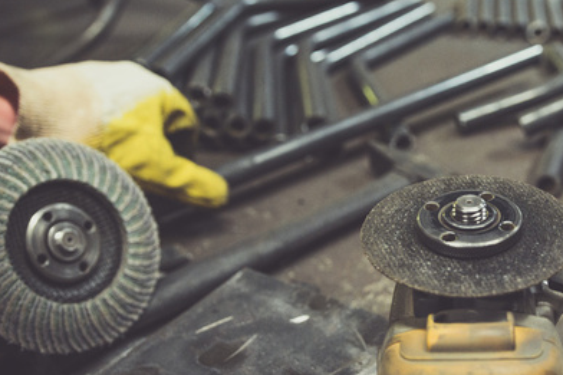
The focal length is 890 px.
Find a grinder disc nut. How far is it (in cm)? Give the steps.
Location: (468, 223)
Edges: (417, 224), (520, 221)
Apparent span = √((520 - 417)² + (224 - 221)²) = 103 px
Physical span ≈ 4.9 cm
Distance from the camera = focal length × physical span / apparent span = 890 × 4.9 / 103 = 42.3 cm
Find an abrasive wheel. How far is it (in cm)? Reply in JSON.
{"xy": [468, 236], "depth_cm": 41.7}
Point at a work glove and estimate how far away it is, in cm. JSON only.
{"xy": [108, 121], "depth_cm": 65.6}
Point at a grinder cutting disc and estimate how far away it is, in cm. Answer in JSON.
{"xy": [52, 247], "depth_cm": 55.0}
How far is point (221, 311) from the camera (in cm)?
60.0
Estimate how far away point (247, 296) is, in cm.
61.6
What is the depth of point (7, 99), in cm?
65.4
